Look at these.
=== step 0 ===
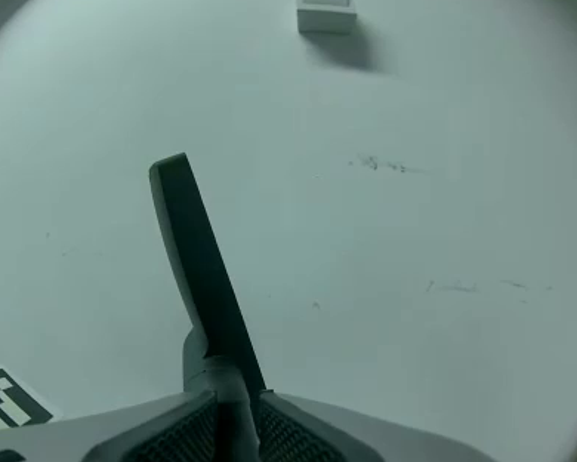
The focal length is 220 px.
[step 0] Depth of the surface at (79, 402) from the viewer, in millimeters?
229 mm from the camera.
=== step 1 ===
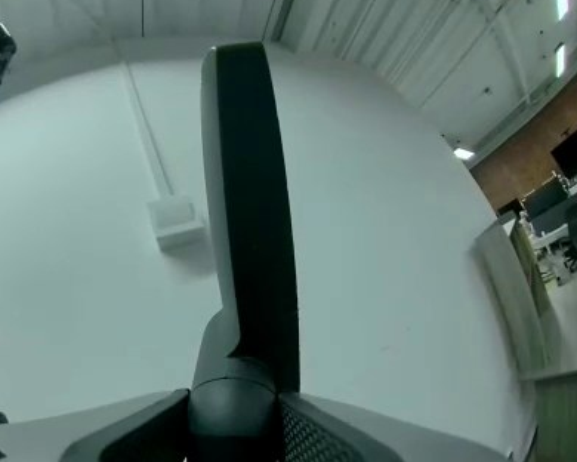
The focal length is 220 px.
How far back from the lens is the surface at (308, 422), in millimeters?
Approximately 63 mm.
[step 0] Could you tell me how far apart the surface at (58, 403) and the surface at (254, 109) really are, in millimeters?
It comes to 673 mm.
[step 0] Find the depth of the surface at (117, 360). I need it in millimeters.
It's roughly 255 mm from the lens.
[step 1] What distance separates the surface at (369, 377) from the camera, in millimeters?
Depth: 399 mm.
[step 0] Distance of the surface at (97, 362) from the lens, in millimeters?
I'd say 251 mm.
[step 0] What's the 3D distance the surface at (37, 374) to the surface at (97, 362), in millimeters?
Straight line: 210 mm.
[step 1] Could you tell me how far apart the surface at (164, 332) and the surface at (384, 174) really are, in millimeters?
Looks like 821 mm.
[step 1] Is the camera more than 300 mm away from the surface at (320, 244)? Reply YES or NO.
YES.
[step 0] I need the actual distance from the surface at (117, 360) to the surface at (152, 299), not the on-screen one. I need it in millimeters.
My estimate is 138 mm.
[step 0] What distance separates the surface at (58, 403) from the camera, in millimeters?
Its depth is about 216 mm.
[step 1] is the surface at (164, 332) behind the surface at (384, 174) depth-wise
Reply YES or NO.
NO.
